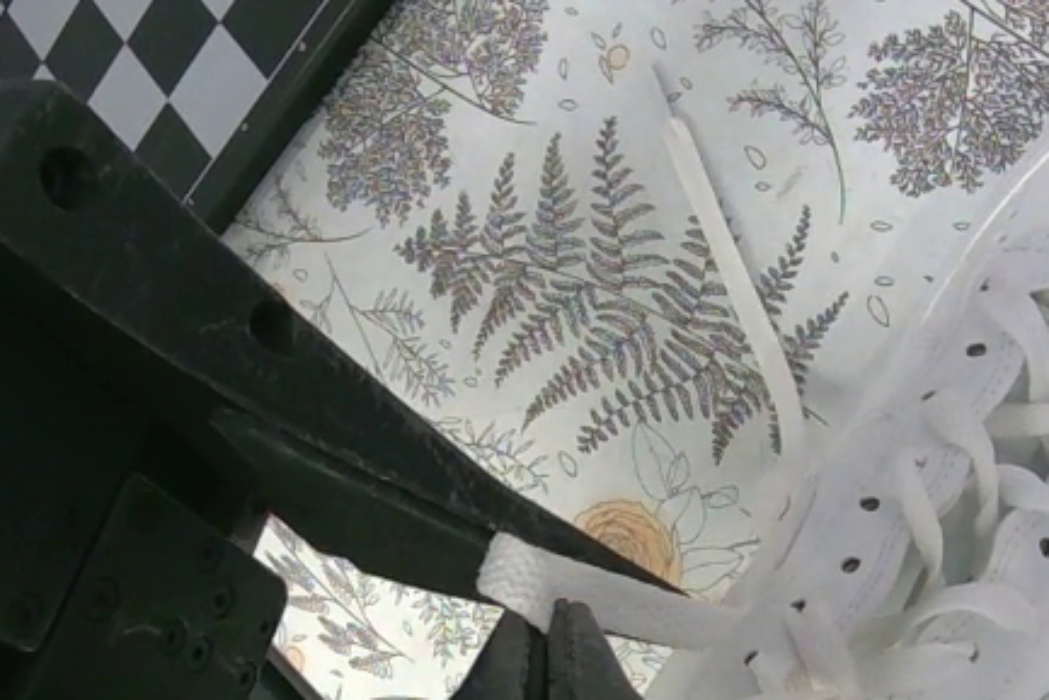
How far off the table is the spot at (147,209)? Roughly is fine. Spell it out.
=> Twenty-one centimetres
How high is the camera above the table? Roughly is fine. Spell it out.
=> Thirty centimetres
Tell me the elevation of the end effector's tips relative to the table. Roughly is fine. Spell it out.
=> Seventeen centimetres
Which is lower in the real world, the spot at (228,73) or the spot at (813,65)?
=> The spot at (813,65)
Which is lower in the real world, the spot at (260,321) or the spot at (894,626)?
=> The spot at (894,626)
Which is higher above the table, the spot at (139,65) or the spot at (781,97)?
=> The spot at (139,65)
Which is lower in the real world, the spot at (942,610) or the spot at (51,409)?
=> The spot at (942,610)
